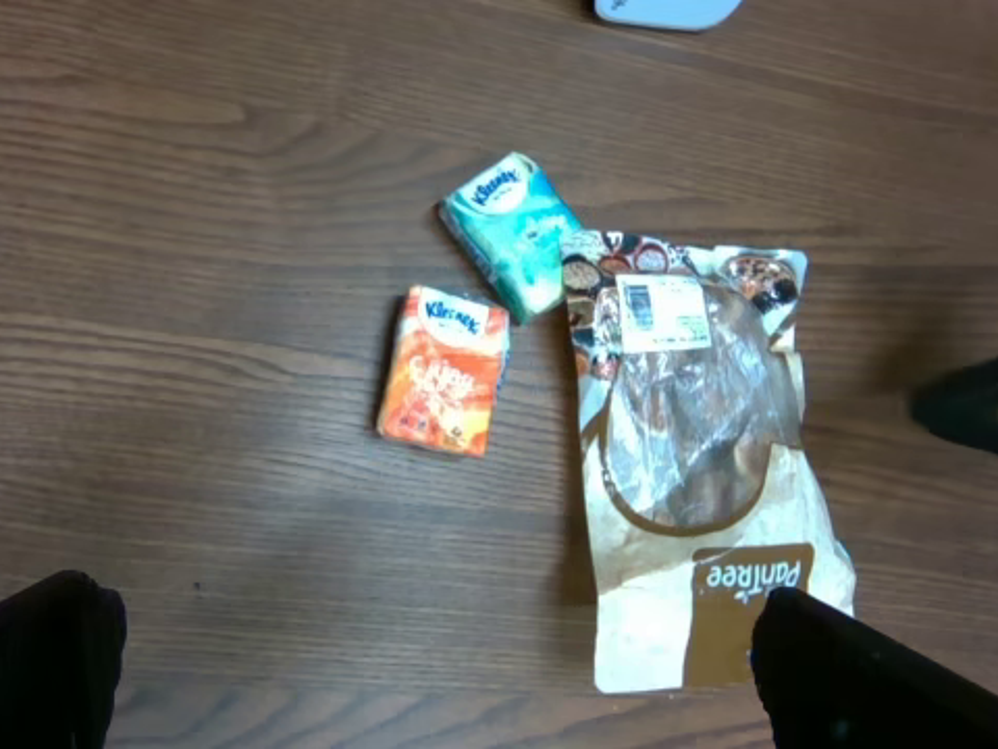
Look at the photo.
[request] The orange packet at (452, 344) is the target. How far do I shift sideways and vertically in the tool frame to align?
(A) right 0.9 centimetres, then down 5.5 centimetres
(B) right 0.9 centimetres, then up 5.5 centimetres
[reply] (A)
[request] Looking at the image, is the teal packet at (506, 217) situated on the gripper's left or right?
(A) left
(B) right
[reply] (B)
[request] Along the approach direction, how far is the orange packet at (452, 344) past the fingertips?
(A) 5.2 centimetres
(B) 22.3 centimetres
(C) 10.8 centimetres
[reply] (B)
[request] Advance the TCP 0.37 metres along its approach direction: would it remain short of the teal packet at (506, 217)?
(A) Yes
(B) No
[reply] (B)
